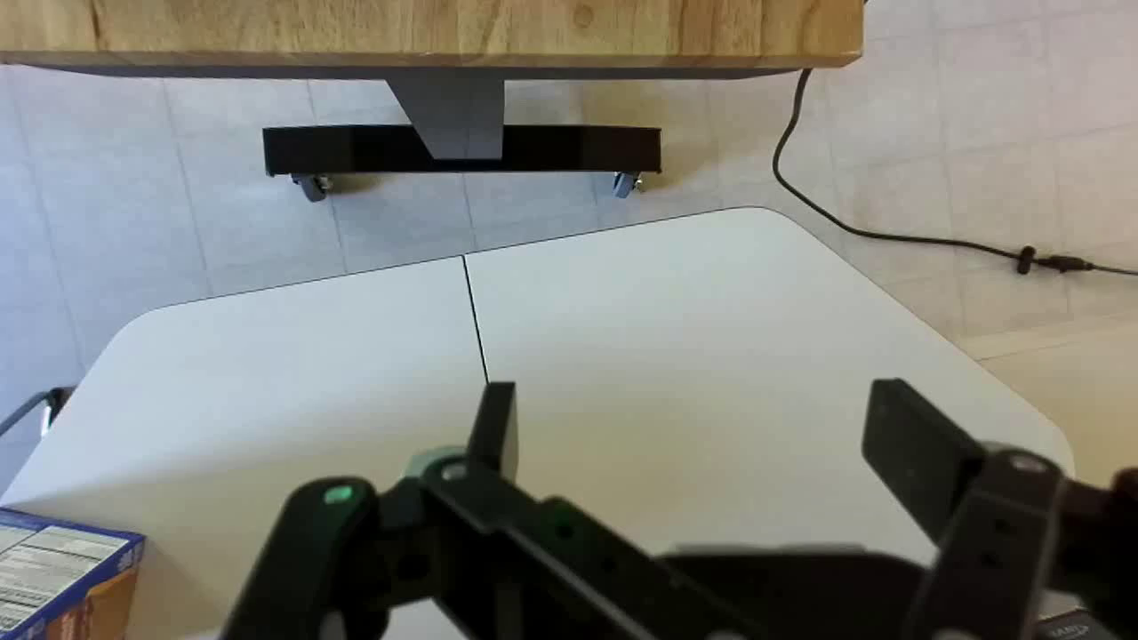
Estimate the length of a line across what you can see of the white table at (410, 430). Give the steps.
Physical span ≈ 70.4 cm
Opposite edges: (18, 472), (986, 370)
Span in the image = √((986 - 18)² + (472 - 370)²) = 973 px
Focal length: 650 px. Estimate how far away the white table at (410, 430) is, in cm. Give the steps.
Depth = focal length · physical span / span in the image = 650 · 70.4 / 973 = 47.0 cm
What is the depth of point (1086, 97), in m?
1.47
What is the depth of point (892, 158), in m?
1.44
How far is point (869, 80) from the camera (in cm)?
141.3
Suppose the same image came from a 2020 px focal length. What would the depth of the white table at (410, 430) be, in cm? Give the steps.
Depth = focal length · physical span / span in the image = 2020 · 70.4 / 973 = 146.2 cm
